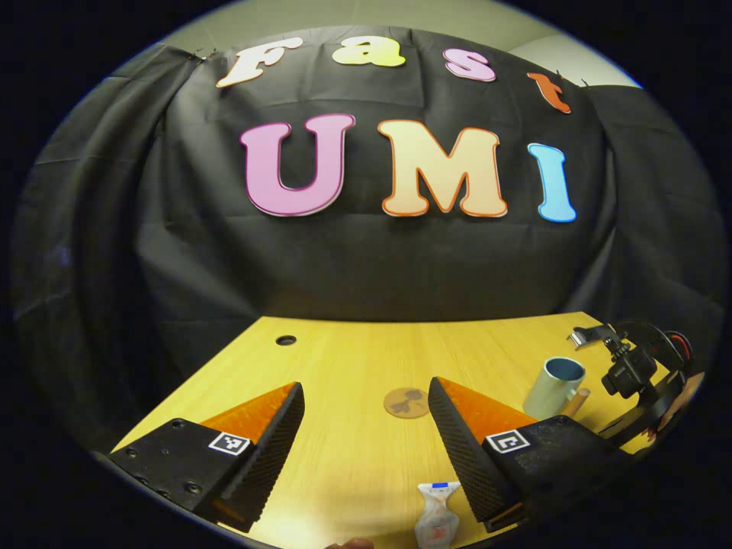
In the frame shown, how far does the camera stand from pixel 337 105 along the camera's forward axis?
535 mm

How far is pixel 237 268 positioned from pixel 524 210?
880 millimetres

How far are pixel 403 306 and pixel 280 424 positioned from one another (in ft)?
2.006

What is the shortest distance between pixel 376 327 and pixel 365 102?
73.3 cm

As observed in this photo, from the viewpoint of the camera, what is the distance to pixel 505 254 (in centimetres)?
63.2

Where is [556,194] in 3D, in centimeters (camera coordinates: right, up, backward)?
(61.9, 30.2, -57.3)

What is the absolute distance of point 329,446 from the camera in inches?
10.23

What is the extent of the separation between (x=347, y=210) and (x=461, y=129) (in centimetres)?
43.5

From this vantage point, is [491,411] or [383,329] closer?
[491,411]

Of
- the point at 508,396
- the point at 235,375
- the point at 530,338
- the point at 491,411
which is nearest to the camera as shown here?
the point at 491,411

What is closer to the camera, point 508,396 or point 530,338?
point 508,396

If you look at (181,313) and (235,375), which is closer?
(235,375)

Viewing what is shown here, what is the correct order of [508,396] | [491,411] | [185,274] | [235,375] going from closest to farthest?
[491,411] < [508,396] < [235,375] < [185,274]

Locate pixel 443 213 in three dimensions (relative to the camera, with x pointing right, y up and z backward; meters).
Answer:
(0.206, 0.186, -0.608)

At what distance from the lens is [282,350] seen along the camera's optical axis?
1.714 ft

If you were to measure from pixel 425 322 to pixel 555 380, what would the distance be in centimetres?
47.0

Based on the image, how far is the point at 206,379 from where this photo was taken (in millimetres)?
372

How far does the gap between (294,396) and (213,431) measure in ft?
0.194

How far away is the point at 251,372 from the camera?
0.425 m

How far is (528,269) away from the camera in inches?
25.20

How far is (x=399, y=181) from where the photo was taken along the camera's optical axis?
58.9cm

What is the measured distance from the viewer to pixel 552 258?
24.69 inches

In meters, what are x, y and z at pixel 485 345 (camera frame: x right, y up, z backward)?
(0.296, -0.197, -0.529)
